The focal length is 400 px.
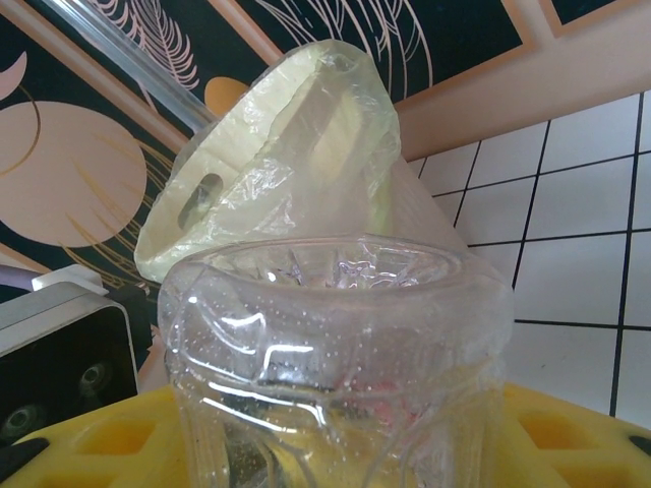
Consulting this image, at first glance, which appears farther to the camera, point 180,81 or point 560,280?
point 180,81

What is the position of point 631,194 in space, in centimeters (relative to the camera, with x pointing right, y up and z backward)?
(30.4, 5.3, -39.6)

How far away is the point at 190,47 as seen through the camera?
0.697 metres

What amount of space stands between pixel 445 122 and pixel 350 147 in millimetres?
404

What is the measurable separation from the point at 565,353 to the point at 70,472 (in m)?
0.392

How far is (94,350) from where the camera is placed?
0.108 m

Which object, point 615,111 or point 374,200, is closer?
point 374,200

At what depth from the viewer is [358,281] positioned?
0.499 ft

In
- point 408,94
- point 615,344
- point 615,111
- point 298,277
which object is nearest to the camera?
point 298,277

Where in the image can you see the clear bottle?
(331, 315)

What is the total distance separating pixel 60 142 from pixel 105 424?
766 millimetres

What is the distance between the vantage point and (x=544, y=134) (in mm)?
524

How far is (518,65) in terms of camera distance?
1.640 ft

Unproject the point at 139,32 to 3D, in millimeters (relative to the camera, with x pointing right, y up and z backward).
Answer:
(-333, 388, -714)

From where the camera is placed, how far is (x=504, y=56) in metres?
0.499

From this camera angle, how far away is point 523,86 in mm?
520

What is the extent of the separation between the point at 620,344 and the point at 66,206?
30.74 inches

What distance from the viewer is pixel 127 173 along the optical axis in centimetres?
74.4
